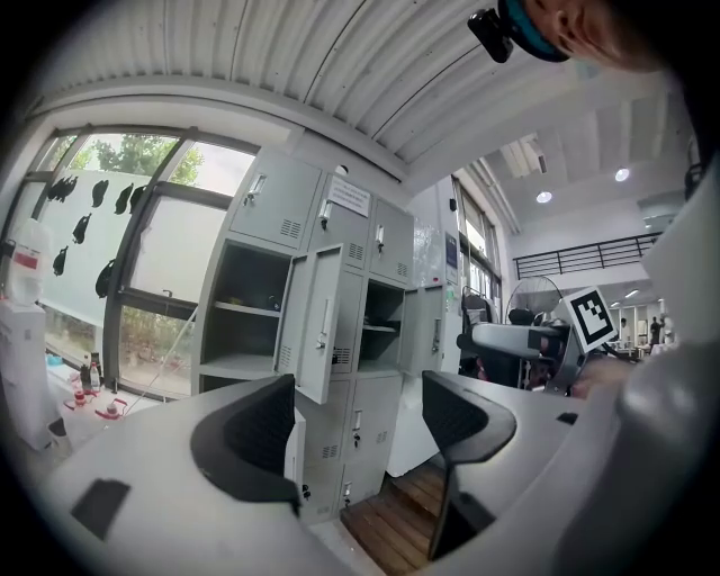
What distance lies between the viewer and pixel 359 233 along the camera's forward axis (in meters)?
0.777

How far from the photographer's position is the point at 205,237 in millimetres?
982

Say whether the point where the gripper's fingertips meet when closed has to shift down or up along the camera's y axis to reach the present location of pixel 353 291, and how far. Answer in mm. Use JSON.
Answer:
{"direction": "up", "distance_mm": 43}

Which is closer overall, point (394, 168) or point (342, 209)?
point (342, 209)

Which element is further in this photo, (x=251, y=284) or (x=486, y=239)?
(x=486, y=239)

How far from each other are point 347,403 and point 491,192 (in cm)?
581.7

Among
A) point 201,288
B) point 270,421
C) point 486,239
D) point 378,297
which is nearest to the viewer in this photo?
point 270,421

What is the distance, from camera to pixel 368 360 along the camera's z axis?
0.988m

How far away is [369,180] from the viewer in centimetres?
146.3

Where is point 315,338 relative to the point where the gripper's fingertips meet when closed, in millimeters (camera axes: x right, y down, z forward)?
(-126, 78, 331)

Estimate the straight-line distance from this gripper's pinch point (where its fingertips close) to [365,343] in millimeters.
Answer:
1131

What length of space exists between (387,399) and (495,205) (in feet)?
19.651

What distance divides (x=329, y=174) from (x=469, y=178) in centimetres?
443.1

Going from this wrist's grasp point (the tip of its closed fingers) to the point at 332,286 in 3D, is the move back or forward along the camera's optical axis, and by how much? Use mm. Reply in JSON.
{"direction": "forward", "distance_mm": 335}

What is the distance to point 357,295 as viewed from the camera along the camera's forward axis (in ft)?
2.405

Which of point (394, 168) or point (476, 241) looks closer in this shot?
point (394, 168)

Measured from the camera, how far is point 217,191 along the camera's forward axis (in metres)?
1.024

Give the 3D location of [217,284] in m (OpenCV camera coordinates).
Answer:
(-0.493, -0.019, 0.491)

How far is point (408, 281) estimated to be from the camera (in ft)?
3.023

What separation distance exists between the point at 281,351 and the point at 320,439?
1.366ft

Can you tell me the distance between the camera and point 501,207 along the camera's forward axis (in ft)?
13.216

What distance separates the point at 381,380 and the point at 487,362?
66.5 cm

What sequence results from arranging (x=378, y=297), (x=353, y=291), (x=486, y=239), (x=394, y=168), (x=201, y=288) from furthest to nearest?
(x=486, y=239)
(x=394, y=168)
(x=378, y=297)
(x=353, y=291)
(x=201, y=288)

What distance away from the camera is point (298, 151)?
1.116 metres

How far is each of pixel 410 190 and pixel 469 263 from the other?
6.993 feet

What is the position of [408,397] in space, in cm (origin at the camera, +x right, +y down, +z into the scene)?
(26.9, 59.0, 81.4)

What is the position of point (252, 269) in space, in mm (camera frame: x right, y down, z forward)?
(-562, -106, 807)
